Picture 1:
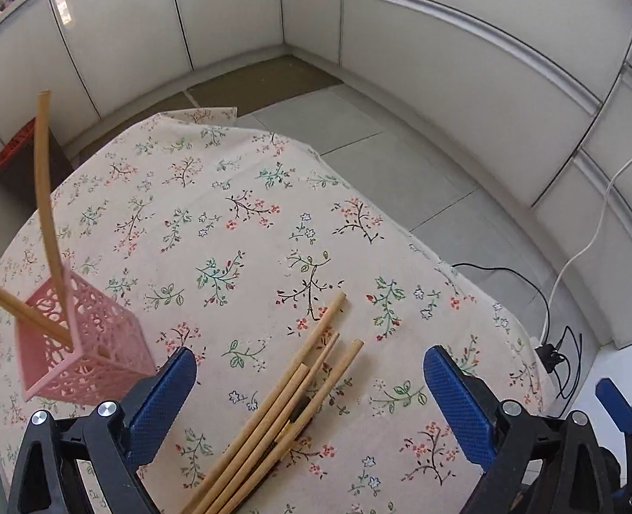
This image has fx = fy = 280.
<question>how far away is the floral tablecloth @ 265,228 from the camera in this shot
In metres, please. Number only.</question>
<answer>0.263</answer>
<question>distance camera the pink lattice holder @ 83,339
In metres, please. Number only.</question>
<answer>0.116</answer>
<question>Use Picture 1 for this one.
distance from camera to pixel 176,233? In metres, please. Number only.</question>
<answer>0.263</answer>
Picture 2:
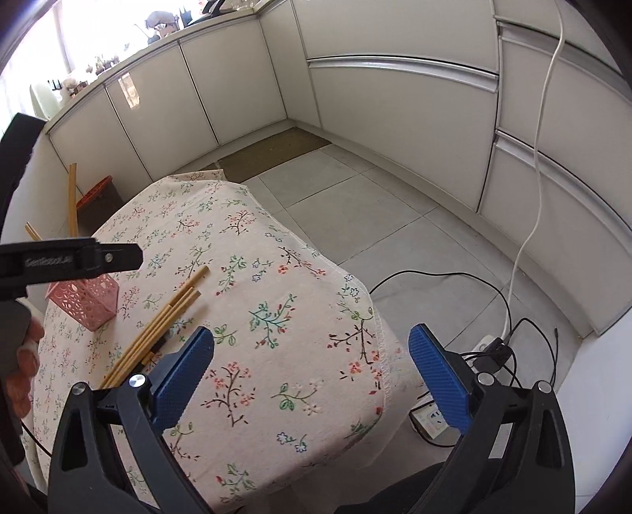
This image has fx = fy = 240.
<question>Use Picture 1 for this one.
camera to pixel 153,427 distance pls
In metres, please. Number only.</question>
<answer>0.066</answer>
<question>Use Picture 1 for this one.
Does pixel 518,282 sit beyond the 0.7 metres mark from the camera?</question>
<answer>Nope.</answer>
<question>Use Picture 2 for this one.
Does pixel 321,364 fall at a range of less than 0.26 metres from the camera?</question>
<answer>Yep.</answer>
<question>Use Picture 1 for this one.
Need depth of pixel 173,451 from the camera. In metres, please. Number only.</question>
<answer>0.164</answer>
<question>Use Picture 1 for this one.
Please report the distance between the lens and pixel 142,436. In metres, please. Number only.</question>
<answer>0.059</answer>
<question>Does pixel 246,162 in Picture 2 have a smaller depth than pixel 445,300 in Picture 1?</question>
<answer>Nope.</answer>
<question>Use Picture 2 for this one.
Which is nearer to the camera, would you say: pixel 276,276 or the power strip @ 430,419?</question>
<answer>pixel 276,276</answer>
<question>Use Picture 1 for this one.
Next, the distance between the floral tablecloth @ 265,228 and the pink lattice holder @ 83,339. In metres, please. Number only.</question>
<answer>0.185</answer>
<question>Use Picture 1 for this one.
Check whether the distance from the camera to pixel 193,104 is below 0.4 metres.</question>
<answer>Nope.</answer>
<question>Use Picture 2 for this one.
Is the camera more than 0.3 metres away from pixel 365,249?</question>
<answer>Yep.</answer>
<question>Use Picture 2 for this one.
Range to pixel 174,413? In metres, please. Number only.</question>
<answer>0.063</answer>
